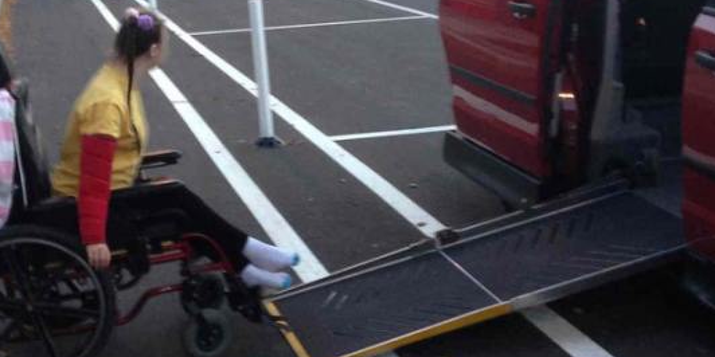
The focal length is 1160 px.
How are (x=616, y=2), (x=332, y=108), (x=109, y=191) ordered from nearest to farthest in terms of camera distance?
(x=109, y=191) < (x=616, y=2) < (x=332, y=108)

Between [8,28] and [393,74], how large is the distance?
7.77 metres

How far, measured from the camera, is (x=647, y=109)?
21.1 ft

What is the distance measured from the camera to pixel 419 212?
6.72 meters

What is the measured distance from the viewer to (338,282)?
5.21 metres

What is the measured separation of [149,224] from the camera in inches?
183

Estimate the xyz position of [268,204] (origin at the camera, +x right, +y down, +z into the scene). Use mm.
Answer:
(-541, 159, 6993)

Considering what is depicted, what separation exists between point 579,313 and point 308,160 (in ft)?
10.8

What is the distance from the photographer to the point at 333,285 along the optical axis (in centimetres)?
519

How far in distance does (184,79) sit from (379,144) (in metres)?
3.67

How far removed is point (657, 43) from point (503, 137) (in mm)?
1230

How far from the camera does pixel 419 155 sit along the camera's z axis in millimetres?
8090

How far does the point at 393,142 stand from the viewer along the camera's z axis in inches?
334

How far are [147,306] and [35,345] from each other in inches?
23.9

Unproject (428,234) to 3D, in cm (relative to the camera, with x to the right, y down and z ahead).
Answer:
(38, 30, 631)

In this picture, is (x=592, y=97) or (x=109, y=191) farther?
(x=592, y=97)

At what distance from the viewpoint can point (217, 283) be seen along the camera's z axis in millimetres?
4765

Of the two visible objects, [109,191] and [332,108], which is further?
[332,108]

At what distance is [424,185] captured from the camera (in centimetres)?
730

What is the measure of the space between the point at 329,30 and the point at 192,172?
739 centimetres

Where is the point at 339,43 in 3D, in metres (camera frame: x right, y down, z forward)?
(-0.21, -1.60, 13.66)

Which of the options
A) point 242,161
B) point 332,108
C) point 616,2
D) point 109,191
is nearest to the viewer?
point 109,191

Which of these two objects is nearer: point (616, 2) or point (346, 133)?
point (616, 2)
